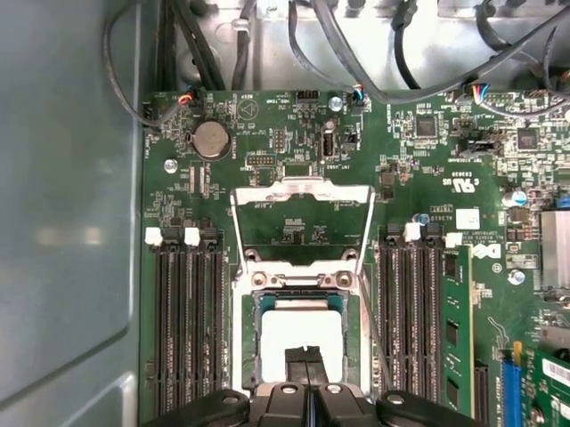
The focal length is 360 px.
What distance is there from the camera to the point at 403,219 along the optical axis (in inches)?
7.82

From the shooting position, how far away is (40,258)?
123mm

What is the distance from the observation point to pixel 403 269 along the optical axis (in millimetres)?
194

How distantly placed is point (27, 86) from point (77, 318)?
89 millimetres

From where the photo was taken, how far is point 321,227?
0.199 meters

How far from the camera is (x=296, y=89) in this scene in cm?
21.8

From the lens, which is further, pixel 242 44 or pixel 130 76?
pixel 242 44

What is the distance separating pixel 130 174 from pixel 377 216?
139 millimetres

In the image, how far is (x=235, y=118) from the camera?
20.4cm

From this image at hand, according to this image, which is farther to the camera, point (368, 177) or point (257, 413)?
point (368, 177)

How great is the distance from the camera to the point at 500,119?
0.201 metres

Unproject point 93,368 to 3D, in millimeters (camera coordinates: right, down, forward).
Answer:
(-84, 67, 154)

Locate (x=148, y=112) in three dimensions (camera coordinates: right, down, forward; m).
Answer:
(-0.075, -0.059, 0.197)

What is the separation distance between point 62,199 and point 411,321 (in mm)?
178

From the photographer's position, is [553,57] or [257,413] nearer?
[257,413]

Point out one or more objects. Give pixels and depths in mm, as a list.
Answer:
- socket (354, 281): 192 mm

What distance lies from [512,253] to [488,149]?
2.37 inches

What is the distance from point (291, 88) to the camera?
8.59 inches
